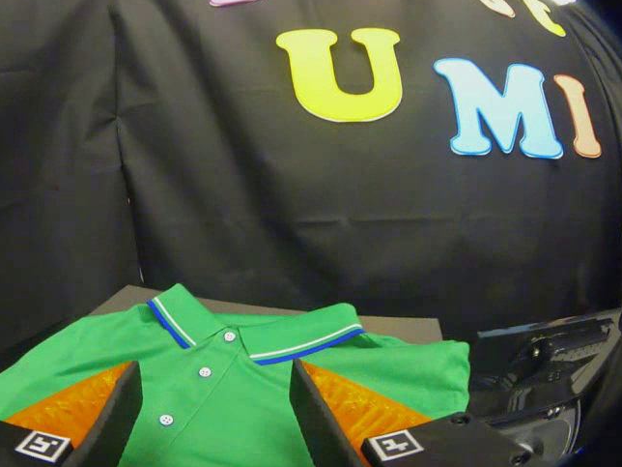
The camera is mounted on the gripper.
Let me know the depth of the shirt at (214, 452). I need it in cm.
That's 13.5 cm.
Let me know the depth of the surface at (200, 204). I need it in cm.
That's 78.7 cm.
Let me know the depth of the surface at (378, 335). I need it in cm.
That's 25.4 cm.
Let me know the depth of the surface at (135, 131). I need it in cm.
That's 67.1 cm.
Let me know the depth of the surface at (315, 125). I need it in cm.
That's 76.3 cm.
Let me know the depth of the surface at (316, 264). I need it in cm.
That's 86.8 cm.
